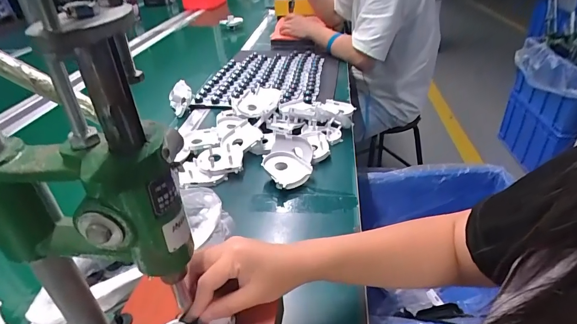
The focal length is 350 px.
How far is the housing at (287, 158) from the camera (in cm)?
62.8
